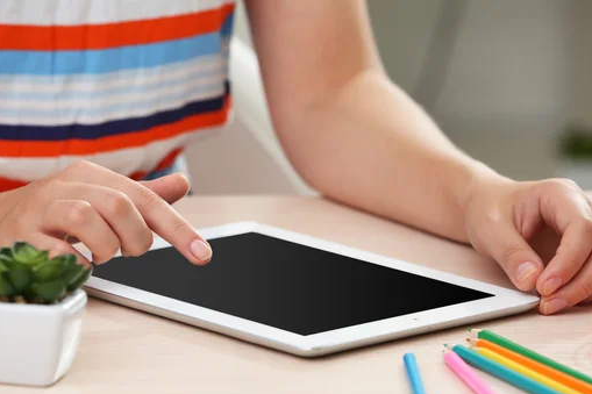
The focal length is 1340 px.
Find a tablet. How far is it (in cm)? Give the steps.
Position in the image: (299, 292)
Opposite edges: (93, 278), (533, 306)
Size in pixels = sqrt((533 - 93)**2 + (306 - 278)**2) = 441 px
Real size ~ 30.6 cm
Depth = focal length * real size / size in pixels = 1340 * 30.6 / 441 = 93.0 cm
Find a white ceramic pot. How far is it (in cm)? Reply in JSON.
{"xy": [26, 339], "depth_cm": 76.7}
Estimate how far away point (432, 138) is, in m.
1.20
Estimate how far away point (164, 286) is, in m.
0.94
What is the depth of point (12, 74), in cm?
120.2
